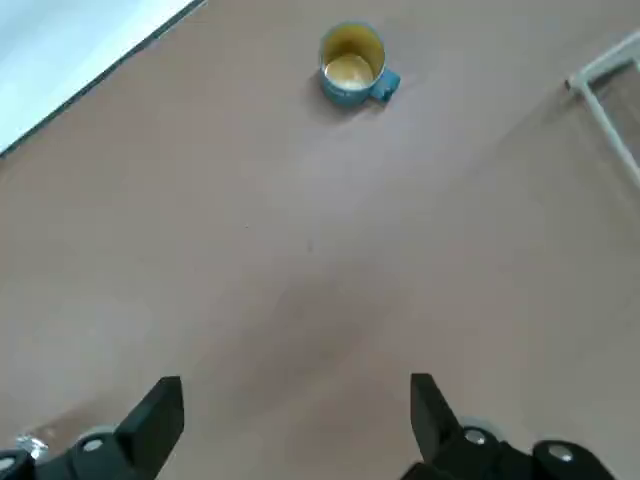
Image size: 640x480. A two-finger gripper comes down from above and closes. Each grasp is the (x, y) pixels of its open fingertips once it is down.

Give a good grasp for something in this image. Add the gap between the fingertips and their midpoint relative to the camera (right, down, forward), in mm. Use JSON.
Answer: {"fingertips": [[343, 111], [346, 76]], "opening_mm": 46, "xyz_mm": [31, -196, 512]}

